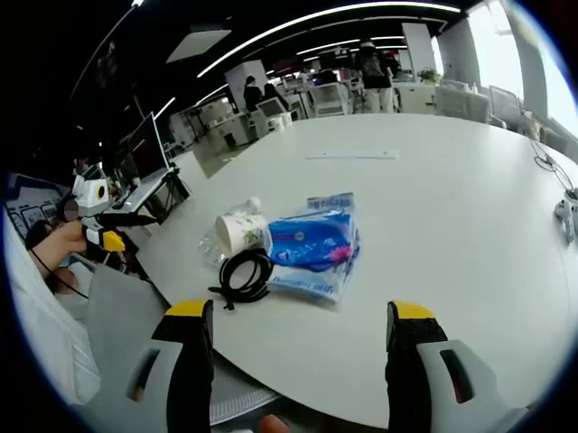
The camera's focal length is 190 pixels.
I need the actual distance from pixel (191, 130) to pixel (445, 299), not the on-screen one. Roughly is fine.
242 inches
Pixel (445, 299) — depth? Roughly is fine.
7 inches
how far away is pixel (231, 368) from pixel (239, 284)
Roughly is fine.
6 inches
